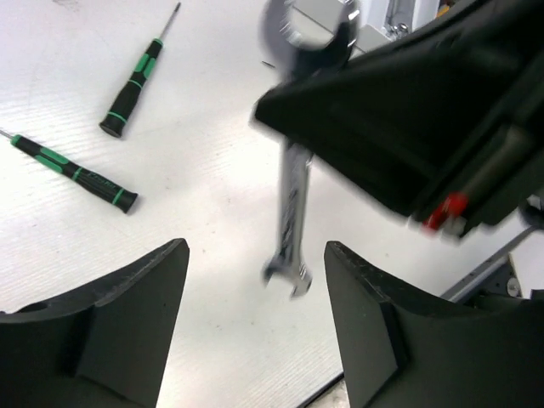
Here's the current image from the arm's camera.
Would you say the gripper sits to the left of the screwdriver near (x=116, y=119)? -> No
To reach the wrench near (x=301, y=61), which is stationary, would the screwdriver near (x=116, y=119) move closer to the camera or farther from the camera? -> Closer
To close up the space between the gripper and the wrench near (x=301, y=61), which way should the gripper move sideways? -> Right
